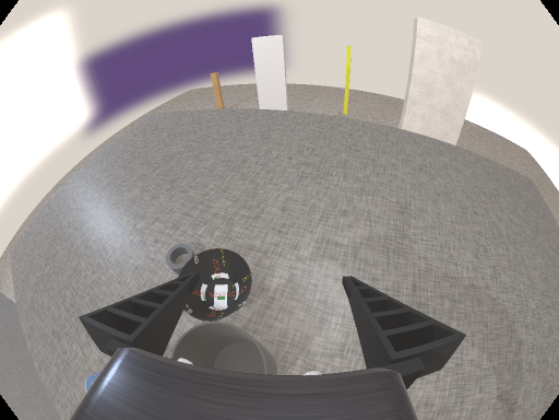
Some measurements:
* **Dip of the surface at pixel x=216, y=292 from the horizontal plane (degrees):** 0
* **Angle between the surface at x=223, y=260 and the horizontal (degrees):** 52
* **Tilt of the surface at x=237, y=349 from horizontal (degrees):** 1
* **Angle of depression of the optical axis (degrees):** 46
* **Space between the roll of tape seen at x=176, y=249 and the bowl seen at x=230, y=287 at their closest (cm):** 2.3
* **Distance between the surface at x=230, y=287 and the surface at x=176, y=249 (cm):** 11.3
